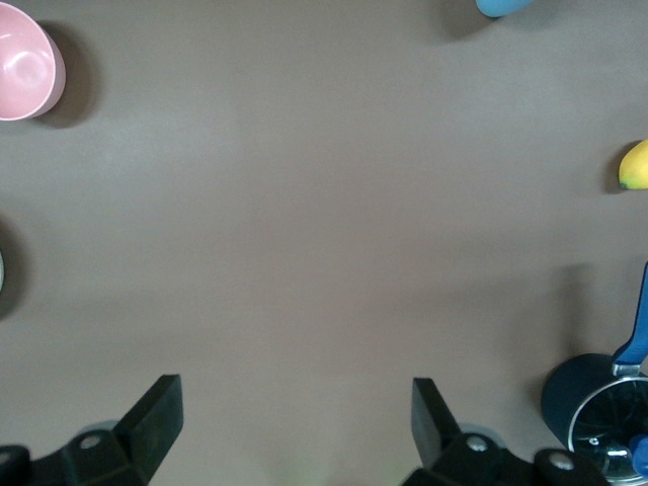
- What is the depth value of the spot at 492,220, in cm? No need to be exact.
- 57 cm
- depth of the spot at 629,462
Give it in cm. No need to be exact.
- 55 cm
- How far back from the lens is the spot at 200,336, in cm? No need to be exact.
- 60 cm
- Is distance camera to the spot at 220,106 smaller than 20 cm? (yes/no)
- No
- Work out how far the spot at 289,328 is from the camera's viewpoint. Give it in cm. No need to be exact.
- 59 cm
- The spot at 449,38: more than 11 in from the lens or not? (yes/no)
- Yes
